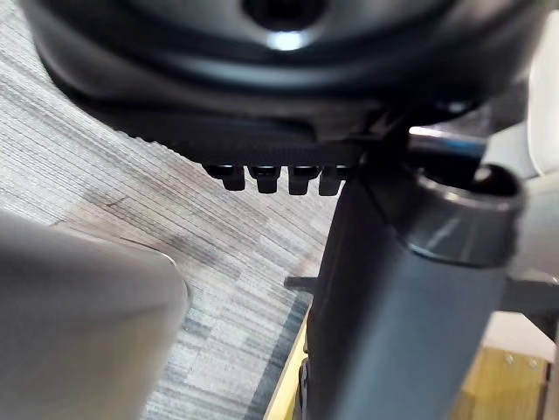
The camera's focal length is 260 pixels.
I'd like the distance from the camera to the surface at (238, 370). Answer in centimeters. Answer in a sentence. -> Measured from the camera, the surface at (238, 370) is 50.7 cm away.
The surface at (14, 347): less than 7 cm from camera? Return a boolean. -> False
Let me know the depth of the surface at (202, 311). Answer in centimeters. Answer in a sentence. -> In camera coordinates, the surface at (202, 311) has a depth of 48.6 cm.
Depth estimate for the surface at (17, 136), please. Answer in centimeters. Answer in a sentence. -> The surface at (17, 136) sits 38.8 cm from the camera.
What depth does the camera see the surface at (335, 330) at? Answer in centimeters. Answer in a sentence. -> The surface at (335, 330) sits 5.3 cm from the camera.
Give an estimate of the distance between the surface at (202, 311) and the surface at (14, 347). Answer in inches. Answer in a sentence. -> A straight line from the surface at (202, 311) to the surface at (14, 347) would be 15.8 in long.
